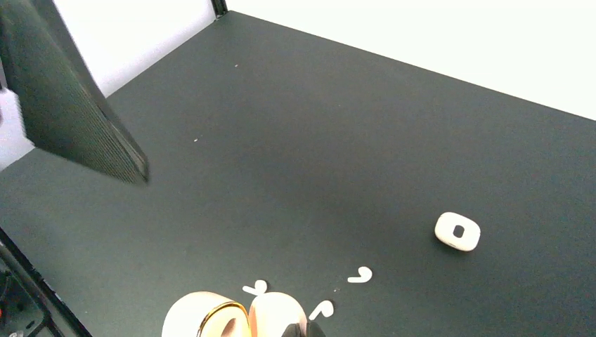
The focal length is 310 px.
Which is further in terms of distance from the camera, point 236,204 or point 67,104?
point 236,204

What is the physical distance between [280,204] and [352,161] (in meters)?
0.14

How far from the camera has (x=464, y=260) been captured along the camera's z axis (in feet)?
1.31

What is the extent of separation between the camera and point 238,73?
2.225 ft

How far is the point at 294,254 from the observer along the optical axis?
1.396 ft

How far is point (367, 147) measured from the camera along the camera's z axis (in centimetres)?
52.3

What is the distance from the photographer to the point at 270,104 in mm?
610

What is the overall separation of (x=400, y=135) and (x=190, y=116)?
0.41m

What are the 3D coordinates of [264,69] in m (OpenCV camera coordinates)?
(-0.067, -0.224, 0.679)

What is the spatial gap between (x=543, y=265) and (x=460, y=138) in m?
0.22

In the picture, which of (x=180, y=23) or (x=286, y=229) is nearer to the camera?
(x=286, y=229)

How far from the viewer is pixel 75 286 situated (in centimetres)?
42.8

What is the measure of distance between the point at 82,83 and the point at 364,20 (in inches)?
25.20

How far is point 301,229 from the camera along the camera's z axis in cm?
44.6

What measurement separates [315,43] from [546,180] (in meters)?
0.53

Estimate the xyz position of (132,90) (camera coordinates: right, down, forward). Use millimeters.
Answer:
(-364, -177, 680)

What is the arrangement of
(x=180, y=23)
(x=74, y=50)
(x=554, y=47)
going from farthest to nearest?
(x=180, y=23) → (x=554, y=47) → (x=74, y=50)

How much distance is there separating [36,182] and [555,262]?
827 millimetres

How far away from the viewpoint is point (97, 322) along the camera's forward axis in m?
0.40

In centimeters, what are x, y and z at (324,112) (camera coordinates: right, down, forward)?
(5.7, -10.9, 58.2)

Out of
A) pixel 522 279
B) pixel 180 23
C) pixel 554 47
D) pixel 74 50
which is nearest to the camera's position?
pixel 74 50

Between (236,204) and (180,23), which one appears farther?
(180,23)

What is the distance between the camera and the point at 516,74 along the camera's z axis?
1.765 feet
